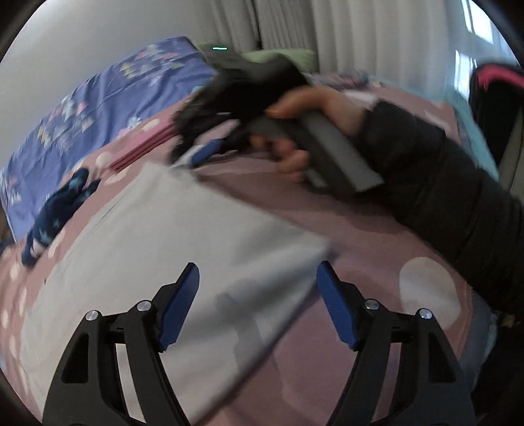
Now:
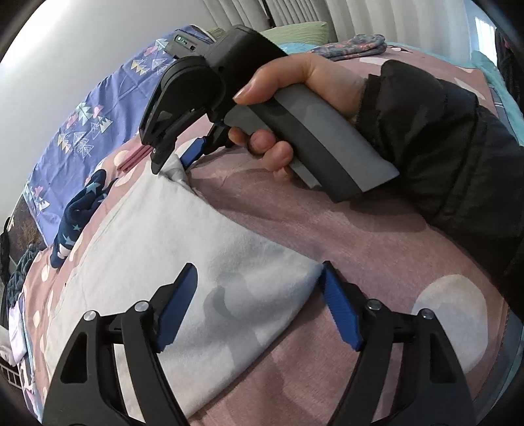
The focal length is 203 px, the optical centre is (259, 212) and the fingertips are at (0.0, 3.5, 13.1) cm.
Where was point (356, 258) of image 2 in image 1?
[350, 245]
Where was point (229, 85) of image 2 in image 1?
[261, 100]
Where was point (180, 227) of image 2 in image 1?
[187, 221]
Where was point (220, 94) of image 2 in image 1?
[250, 106]
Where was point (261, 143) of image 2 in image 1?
[282, 149]
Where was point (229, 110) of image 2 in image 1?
[252, 120]
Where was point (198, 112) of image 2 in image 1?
[226, 116]
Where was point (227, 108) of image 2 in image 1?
[250, 118]
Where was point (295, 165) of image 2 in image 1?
[307, 169]
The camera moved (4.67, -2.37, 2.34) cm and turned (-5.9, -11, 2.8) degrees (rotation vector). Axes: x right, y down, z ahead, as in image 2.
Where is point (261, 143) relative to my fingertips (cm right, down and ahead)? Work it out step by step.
Match in image 1: (282, 149)
Lens distortion: small
Corrected for the turn = (282, 149) rotated by (5.9, 11, -2.8) degrees = (321, 120)
Disparity in x = 321 - 261 = 60 px
Pixels from centre = 321 - 259 = 62 px
Depth = (focal length * move right - pixels from centre * move ahead) / disparity = (203 * 4.67 - 62 * 2.34) / 60 = (948.01 - 145.08) / 60 = 802.93 / 60 = 13.4 cm
Right of the camera ~ 0.2 cm
Down from the camera ~ -4.8 cm
Offset = (right, down, depth) - fingertips = (0.2, -4.8, 13.4) - (0.0, 3.5, 13.1) = (0.2, -8.3, 0.3) cm
Is that point where the fingertips would close? no
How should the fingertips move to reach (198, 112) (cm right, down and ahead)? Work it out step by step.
Match in image 1: (226, 116)
Lens distortion: too large to triangulate
Estimated depth ~ 13.0 cm
Right of the camera ~ -4.5 cm
Down from the camera ~ -7.3 cm
Offset = (right, down, depth) - fingertips = (-4.5, -7.3, 13.0) - (0.0, 3.5, 13.1) = (-4.5, -10.8, -0.1) cm
Is that point where the fingertips would close? no
